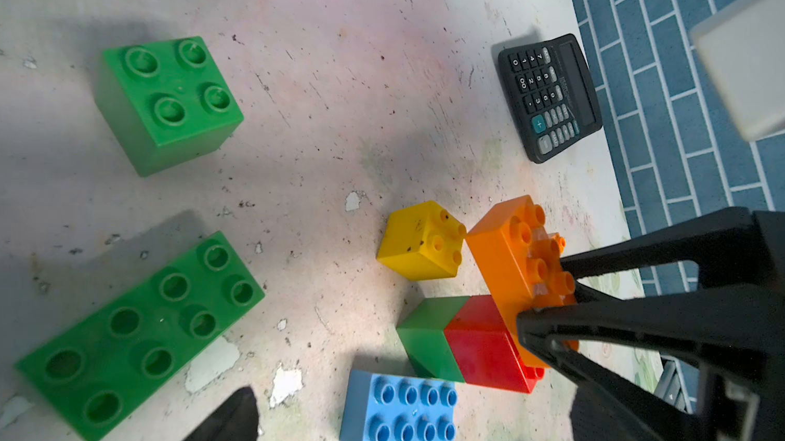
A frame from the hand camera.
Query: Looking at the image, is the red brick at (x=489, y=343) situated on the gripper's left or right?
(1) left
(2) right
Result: 2
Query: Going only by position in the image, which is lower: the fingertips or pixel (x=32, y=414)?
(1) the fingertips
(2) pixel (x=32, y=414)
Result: 2
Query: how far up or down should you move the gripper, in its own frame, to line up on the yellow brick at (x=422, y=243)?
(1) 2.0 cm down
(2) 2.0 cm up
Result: 1
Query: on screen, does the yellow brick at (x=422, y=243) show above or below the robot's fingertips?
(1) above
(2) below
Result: 1
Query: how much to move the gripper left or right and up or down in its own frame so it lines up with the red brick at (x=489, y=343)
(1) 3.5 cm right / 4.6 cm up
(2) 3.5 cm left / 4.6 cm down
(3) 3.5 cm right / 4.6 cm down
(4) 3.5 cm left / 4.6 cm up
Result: 3
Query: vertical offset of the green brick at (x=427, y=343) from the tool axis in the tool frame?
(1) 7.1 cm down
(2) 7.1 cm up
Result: 1
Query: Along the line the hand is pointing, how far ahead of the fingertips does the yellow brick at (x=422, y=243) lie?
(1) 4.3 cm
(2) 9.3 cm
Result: 2
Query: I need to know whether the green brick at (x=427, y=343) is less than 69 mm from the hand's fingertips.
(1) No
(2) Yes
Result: 1
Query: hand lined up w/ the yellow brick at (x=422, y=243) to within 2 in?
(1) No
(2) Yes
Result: 2
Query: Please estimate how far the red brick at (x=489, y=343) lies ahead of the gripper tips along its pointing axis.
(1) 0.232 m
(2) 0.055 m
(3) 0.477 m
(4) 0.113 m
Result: 2
